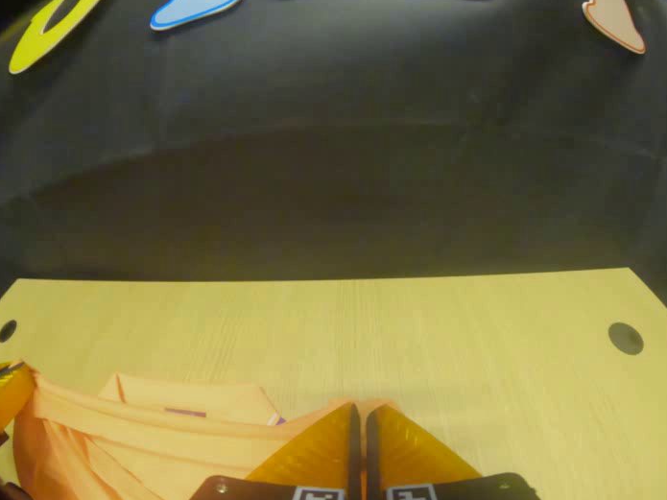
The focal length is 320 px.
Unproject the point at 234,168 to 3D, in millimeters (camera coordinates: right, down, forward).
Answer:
(-97, -91, 280)

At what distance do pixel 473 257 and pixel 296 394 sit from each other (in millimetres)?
257

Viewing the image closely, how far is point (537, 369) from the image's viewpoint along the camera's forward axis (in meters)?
0.199

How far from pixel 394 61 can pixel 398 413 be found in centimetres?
29.6

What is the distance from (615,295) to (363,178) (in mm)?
365

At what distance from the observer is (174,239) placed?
1.059 ft

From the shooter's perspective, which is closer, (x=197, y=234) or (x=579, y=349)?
(x=579, y=349)

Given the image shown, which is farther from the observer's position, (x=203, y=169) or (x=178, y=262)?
(x=178, y=262)

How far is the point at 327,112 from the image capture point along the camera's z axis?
0.824ft

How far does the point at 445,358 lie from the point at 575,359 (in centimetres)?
13.3

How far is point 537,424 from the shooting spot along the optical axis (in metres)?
0.153

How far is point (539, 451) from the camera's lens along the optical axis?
5.20 inches

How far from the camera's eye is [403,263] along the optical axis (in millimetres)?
337

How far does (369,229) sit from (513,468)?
280mm

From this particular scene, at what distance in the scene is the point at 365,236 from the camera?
1.048 feet

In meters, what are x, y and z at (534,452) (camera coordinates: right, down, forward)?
(0.138, 0.160, 0.133)

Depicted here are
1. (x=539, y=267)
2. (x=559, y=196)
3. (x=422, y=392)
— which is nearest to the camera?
(x=422, y=392)

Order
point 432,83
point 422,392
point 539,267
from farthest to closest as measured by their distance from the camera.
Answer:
point 539,267 > point 432,83 > point 422,392

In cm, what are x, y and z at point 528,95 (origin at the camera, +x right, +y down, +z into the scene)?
(18.7, -18.2, 22.2)

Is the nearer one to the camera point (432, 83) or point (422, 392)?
point (422, 392)

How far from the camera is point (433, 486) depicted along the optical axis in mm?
57

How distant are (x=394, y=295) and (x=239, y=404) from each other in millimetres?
192

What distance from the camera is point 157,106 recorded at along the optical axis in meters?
0.241
